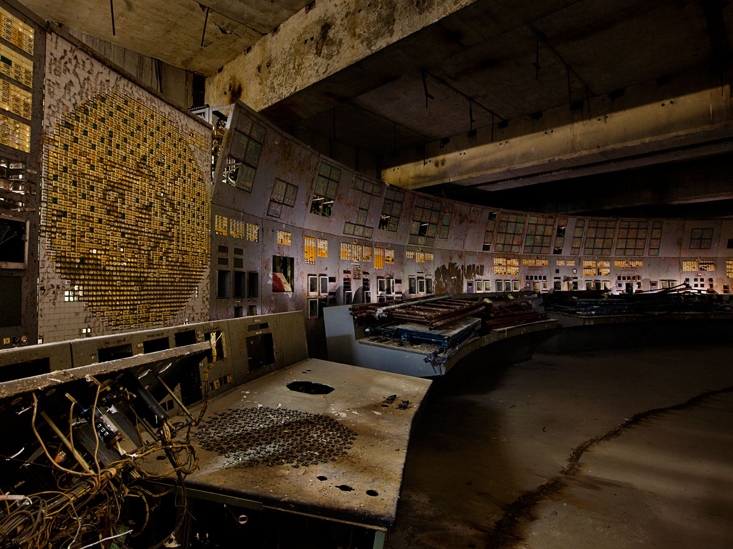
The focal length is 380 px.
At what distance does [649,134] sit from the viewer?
554 cm

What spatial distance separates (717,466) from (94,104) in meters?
4.90

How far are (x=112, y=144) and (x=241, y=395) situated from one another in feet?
6.11

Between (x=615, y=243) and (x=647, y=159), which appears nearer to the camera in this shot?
(x=647, y=159)

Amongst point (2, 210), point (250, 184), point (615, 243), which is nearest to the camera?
point (2, 210)

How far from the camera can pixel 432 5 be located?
3180 mm

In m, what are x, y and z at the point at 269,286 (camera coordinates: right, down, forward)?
(-1.13, 0.14, 4.42)

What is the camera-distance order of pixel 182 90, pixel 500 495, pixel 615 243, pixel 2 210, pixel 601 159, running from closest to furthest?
pixel 2 210, pixel 500 495, pixel 182 90, pixel 601 159, pixel 615 243

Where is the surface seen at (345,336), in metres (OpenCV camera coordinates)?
(-0.22, 0.63, 3.90)

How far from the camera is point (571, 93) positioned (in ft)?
19.5

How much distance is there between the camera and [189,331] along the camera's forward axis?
2271mm

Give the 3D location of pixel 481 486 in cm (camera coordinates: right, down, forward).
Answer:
(74, 137, 247)

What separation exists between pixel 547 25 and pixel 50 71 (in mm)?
4720

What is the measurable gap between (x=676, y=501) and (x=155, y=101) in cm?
442

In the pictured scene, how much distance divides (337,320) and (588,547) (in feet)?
8.65

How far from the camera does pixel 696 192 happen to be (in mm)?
8444

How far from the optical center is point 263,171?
4.17m

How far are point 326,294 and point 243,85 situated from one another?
2942 mm

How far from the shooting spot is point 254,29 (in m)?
4.53

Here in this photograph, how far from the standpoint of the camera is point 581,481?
2.55 meters

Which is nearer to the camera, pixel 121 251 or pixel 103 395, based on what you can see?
pixel 103 395

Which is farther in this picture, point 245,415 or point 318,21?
point 318,21

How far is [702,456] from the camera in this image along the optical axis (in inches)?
115
